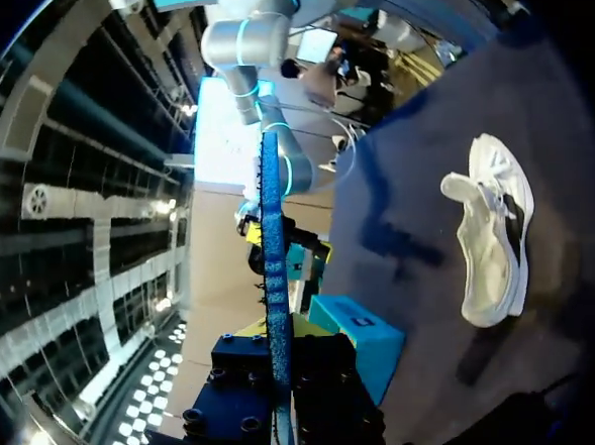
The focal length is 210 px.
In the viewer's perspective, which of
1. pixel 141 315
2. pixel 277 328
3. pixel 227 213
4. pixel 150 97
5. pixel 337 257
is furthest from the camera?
pixel 141 315

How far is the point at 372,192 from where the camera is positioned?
2.294 feet

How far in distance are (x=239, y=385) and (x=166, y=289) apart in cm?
735.2

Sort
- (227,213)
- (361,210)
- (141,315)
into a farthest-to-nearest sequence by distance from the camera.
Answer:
(141,315) > (227,213) > (361,210)

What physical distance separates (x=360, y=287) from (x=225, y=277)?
2104 millimetres

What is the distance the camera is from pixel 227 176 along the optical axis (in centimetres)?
201.4

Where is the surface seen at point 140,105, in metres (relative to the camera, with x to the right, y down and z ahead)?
(-3.758, -2.949, 3.590)

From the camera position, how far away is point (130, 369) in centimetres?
353.4

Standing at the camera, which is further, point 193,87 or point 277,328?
point 193,87

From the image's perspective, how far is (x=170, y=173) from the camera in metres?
5.600

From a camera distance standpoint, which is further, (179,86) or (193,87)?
(193,87)

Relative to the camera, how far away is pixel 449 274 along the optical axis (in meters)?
0.332

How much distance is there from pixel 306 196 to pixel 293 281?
0.989 m

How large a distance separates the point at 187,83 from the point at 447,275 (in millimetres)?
7473

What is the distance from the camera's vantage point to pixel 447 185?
19.9 centimetres

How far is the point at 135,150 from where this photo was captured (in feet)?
13.095

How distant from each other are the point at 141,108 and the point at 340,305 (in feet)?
19.304

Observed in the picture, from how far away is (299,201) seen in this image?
239.9 centimetres

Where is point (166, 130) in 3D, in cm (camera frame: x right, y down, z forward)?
(-384.0, -279.2, 505.2)

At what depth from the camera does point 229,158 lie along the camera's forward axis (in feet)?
6.256

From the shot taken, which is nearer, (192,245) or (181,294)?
(192,245)

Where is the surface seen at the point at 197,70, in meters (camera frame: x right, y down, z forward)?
(-3.054, -4.883, 4.929)

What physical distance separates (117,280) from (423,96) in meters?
5.797
